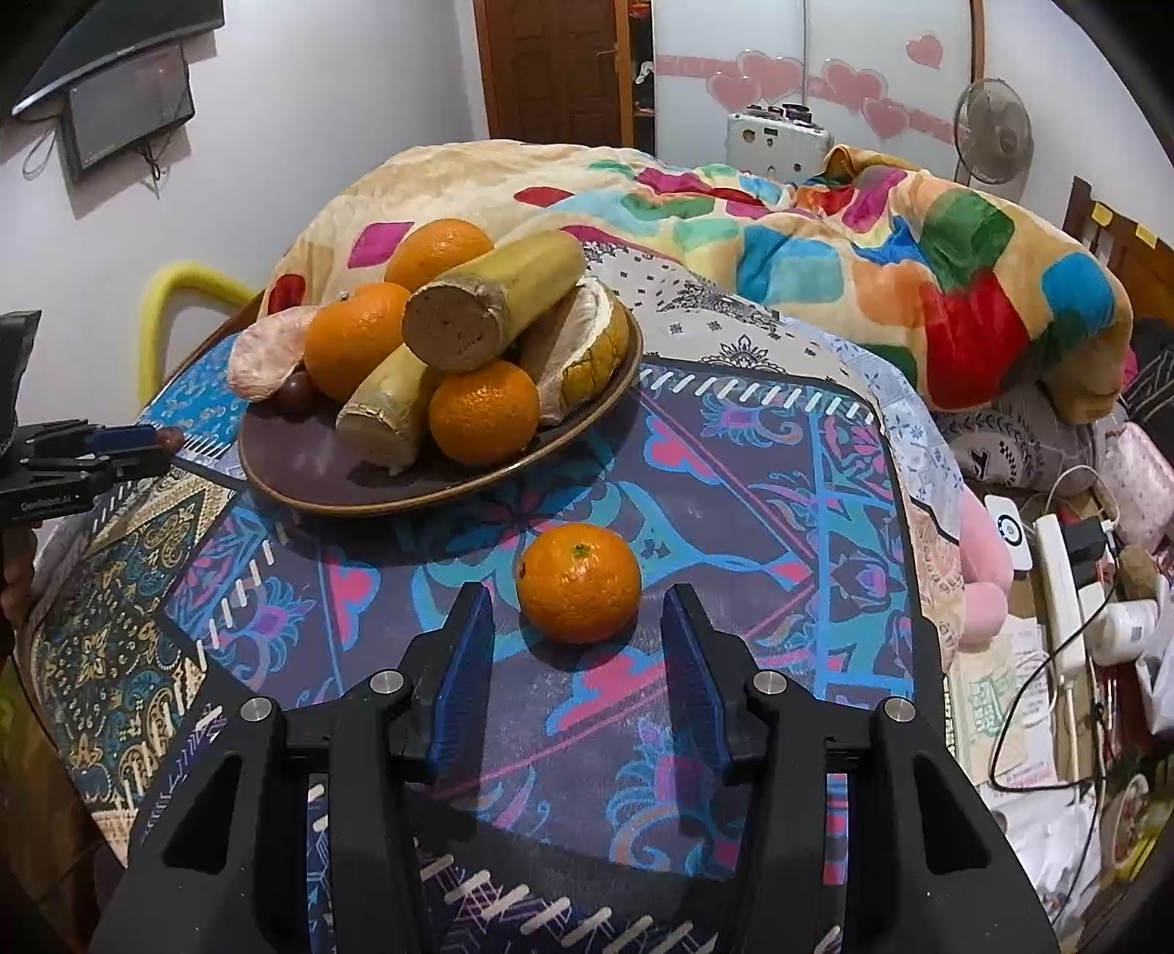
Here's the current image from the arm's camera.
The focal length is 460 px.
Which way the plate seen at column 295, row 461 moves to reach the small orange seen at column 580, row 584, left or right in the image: right.
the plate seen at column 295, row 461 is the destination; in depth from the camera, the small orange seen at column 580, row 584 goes farther
